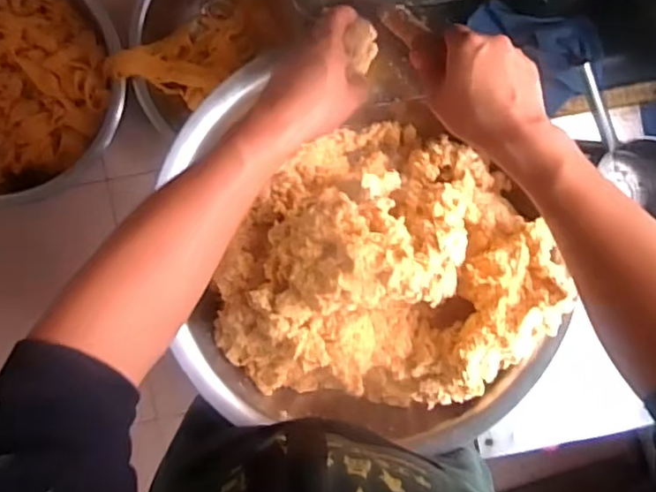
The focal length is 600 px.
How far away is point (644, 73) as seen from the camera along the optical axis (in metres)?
0.971

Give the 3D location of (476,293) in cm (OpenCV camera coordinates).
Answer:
(15.7, 5.0, 64.1)

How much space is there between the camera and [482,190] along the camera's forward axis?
0.702 metres

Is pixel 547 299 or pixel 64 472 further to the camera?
pixel 547 299

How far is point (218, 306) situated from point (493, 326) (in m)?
0.305

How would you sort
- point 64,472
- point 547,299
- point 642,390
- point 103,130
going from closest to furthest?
1. point 64,472
2. point 642,390
3. point 547,299
4. point 103,130

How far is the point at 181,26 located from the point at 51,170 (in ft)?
1.430

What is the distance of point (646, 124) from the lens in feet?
3.280

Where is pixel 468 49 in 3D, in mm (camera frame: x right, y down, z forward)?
(108, -151, 463)

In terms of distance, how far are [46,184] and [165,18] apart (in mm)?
459

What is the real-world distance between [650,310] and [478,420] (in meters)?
0.318

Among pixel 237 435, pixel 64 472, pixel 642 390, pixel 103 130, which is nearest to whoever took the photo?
pixel 64 472

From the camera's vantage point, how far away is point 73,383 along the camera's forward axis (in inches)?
14.57

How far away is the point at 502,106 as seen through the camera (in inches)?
17.78

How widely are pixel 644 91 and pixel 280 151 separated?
763 millimetres

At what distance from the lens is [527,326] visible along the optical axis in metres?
0.642

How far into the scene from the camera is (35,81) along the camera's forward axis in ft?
4.321

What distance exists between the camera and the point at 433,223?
2.067 feet

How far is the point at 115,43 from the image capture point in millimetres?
1288

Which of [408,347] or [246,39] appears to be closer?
[408,347]

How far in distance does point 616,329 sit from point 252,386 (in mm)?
401

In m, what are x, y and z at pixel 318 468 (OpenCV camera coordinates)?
(-0.007, 0.164, 0.449)
